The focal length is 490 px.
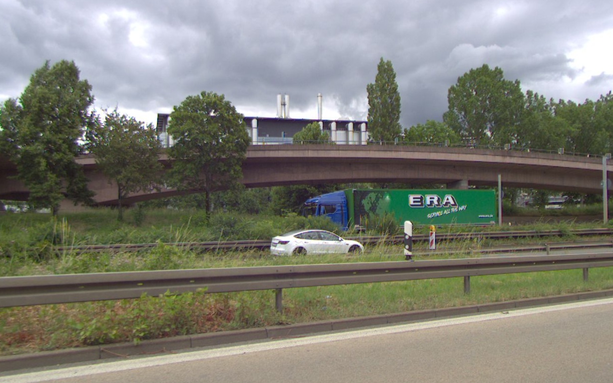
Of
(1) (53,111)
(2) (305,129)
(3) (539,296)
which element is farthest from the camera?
(2) (305,129)

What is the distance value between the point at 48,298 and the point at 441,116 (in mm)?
73119

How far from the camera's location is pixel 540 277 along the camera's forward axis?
10.7 m

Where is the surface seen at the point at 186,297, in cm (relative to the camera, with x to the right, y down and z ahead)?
(-149, 127, 599)

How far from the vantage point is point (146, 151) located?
4469 cm

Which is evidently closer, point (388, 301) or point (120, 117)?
point (388, 301)

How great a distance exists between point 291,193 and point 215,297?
56.7 metres

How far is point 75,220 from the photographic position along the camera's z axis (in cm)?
4003

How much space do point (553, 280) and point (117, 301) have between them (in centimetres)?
865

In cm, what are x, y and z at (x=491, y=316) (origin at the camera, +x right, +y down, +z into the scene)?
(276, 181, 746)

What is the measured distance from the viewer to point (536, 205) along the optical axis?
65611 millimetres

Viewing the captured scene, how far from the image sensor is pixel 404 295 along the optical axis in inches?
325

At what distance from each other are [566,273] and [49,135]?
36.4 m

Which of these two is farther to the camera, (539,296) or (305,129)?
(305,129)

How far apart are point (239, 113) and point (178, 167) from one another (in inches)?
287

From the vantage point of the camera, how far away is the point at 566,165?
55082 millimetres

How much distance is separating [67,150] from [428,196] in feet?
93.9

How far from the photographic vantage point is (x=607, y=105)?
79209mm

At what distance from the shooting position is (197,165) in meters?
42.0

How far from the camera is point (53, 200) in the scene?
36.8 m

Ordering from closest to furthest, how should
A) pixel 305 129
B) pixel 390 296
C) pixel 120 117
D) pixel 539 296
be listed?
pixel 390 296, pixel 539 296, pixel 120 117, pixel 305 129

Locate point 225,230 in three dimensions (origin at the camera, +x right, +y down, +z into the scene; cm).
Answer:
(-415, 192, 2462)

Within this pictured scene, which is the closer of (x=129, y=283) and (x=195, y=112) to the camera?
(x=129, y=283)
